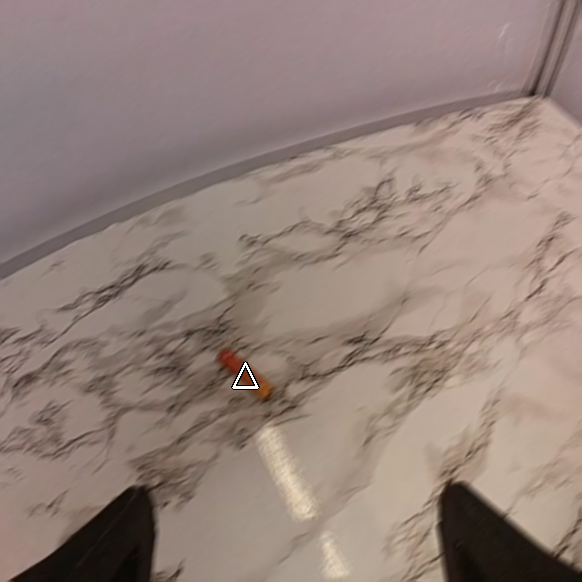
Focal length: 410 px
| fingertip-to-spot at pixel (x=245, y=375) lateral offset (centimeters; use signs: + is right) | -3.1 |
